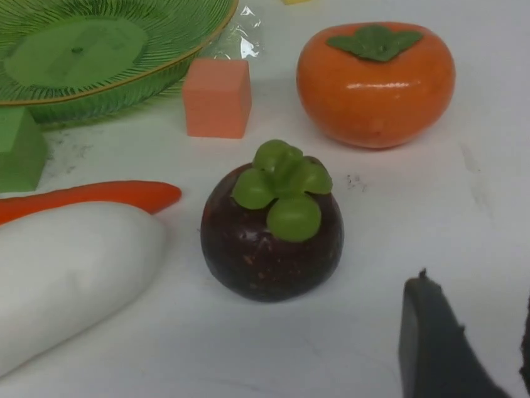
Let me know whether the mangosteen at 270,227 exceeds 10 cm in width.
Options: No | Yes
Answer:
No
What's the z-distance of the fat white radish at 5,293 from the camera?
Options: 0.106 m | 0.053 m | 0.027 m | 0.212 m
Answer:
0.212 m
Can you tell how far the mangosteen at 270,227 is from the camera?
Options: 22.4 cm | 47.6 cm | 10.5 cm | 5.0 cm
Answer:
22.4 cm
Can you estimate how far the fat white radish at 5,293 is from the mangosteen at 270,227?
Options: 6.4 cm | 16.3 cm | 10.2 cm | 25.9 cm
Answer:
10.2 cm
